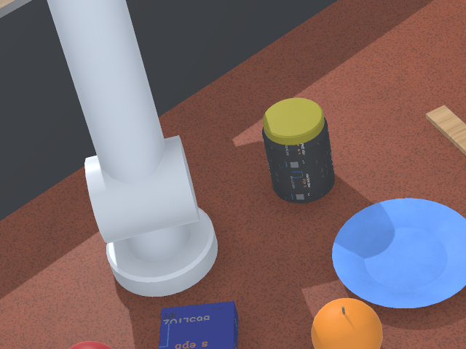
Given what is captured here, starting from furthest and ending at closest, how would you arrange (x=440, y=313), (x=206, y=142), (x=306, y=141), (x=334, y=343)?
(x=206, y=142) → (x=306, y=141) → (x=440, y=313) → (x=334, y=343)

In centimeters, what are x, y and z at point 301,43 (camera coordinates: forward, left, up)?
(147.6, -10.5, 19.9)

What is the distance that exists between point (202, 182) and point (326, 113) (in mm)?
205

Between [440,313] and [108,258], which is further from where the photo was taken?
[108,258]

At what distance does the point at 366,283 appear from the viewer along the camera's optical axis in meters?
1.108

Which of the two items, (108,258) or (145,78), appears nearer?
(145,78)

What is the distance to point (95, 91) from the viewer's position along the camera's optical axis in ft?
3.337

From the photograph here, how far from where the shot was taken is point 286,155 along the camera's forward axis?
3.836 feet

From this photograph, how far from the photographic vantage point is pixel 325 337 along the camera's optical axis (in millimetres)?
1006

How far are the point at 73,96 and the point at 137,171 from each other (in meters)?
0.327

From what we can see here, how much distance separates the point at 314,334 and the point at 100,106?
1.083ft

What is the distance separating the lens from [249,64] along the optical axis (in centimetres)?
146.1

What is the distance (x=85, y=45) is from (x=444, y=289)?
47.3 cm

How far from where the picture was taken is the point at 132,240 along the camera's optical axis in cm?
113.9

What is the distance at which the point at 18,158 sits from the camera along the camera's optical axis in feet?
4.402

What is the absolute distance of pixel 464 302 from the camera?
42.45 inches

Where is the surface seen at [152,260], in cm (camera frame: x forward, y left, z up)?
(115.4, 9.6, -10.2)

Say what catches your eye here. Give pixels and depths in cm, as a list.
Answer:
- plate (403, 253): 113.9 cm
